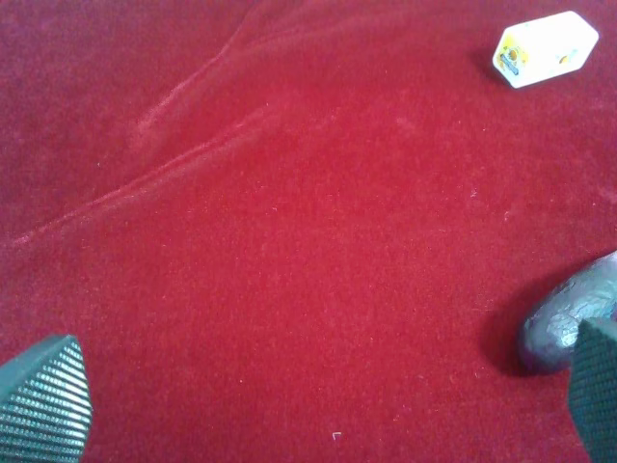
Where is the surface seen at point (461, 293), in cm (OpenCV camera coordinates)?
(10.7, 4.4, 42.2)

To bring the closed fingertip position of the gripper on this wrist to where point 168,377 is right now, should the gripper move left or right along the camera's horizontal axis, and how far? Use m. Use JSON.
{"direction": "left", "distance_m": 0.093}

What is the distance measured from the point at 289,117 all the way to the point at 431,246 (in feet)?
0.546

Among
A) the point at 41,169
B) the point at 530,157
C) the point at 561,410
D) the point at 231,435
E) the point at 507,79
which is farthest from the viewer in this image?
the point at 507,79

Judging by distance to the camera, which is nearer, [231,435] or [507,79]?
[231,435]

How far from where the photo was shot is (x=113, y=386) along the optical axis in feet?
1.183

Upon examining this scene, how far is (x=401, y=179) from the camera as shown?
0.477 meters

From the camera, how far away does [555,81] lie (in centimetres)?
56.5

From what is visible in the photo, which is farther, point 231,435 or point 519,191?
point 519,191

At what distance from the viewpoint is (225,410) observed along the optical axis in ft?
1.178

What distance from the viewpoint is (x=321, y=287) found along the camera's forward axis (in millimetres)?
413

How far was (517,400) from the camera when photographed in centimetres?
38.1

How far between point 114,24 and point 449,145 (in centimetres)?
32.7

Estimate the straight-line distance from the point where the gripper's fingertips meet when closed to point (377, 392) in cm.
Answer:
26.8

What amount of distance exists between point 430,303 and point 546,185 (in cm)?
15.9

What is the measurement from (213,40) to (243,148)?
0.136 m

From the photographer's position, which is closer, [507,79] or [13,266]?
[13,266]

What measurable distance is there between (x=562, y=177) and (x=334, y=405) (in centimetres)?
28.1

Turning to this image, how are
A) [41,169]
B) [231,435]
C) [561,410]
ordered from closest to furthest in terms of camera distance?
[231,435]
[561,410]
[41,169]

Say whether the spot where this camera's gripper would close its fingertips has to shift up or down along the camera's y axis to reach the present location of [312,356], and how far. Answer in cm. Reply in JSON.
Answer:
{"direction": "down", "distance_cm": 5.3}

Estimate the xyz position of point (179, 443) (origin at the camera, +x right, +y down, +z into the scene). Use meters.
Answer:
(-0.077, 0.123, 0.346)

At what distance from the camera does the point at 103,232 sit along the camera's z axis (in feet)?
1.381

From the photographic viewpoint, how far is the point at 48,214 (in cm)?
42.6

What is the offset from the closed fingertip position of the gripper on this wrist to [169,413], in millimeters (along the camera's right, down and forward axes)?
(-89, 80, 235)

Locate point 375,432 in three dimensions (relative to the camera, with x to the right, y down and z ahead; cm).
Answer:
(3.9, 12.2, 36.0)

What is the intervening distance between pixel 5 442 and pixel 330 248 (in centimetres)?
34.6

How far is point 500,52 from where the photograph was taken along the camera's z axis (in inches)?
21.19
